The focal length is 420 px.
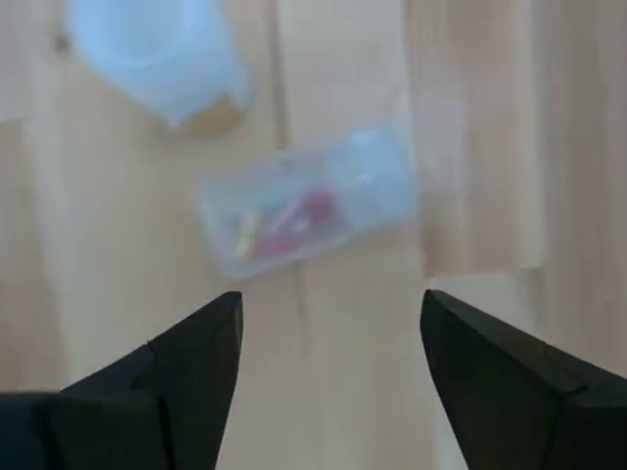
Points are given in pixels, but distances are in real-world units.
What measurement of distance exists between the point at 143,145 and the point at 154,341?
0.322 feet

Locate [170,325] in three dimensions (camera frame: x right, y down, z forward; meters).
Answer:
(-0.053, 0.034, 0.155)

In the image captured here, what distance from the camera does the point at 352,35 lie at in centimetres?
15.1

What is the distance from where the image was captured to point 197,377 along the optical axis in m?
0.069

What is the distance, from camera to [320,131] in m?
0.153

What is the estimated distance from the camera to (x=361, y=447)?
6.29 inches

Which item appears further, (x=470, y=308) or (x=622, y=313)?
(x=622, y=313)

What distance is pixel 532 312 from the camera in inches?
6.24

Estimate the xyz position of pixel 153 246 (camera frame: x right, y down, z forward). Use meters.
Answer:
(-0.059, 0.004, 0.154)

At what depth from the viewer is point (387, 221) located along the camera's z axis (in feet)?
0.509

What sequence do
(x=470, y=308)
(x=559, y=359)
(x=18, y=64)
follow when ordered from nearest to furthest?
(x=559, y=359) → (x=470, y=308) → (x=18, y=64)

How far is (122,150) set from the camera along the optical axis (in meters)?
0.151

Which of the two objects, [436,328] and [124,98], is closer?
[436,328]

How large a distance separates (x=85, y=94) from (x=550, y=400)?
16.4 cm

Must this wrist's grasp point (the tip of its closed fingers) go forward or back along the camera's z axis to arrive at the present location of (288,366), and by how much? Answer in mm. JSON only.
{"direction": "forward", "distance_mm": 48}

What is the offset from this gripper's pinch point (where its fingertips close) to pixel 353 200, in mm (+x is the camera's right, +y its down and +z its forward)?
(9, -32, 45)

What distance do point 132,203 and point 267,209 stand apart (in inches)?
1.94

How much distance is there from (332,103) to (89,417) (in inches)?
5.24

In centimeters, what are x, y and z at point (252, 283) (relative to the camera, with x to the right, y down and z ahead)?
(-2.2, 1.8, 15.5)

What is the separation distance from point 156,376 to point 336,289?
3.91 inches

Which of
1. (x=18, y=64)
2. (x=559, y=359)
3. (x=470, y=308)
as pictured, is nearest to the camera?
(x=559, y=359)

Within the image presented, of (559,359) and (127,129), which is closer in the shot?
(559,359)

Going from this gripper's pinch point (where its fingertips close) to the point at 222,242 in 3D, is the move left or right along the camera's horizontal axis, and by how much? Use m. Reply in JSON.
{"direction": "left", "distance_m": 0.039}

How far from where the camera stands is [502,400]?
2.91 inches

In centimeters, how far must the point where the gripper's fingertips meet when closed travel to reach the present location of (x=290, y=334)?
5.2

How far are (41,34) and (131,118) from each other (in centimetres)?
4.4

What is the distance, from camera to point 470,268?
15.7 cm
